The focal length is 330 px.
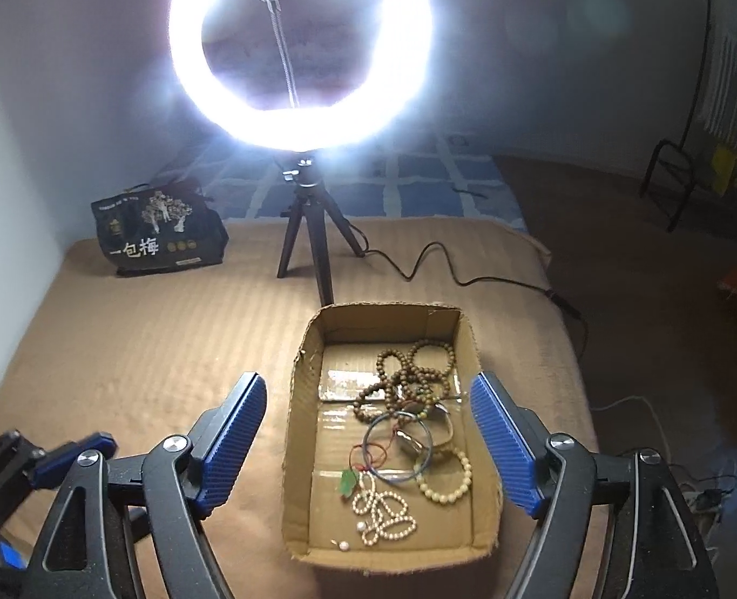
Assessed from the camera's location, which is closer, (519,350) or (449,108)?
(519,350)

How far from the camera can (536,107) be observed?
1.291m

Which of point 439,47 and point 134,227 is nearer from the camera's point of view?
point 134,227

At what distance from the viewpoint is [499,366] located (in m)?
0.371

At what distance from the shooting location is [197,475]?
0.212ft

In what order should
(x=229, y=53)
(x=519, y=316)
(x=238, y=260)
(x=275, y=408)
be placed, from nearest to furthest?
(x=229, y=53) → (x=275, y=408) → (x=519, y=316) → (x=238, y=260)

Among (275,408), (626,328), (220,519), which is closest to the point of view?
(220,519)

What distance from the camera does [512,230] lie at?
0.547m

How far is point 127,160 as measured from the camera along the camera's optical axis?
2.305 feet

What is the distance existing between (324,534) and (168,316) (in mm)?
376

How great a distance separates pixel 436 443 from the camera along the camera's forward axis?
30.9cm

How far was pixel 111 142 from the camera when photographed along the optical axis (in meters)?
0.621

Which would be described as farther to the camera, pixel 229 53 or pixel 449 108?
pixel 449 108

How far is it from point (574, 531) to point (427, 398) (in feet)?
0.900

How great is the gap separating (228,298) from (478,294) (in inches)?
14.23

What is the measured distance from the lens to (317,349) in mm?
368

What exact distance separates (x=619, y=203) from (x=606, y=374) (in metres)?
1.038

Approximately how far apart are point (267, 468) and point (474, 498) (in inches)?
8.13

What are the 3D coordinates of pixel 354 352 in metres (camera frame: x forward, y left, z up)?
(0.385, 0.016, -0.062)

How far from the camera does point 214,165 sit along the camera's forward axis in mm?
810

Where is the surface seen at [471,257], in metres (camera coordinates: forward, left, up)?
(0.497, -0.159, 0.064)

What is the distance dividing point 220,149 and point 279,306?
72.7 centimetres

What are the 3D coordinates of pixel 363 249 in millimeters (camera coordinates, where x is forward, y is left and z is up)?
(516, 8, 78)
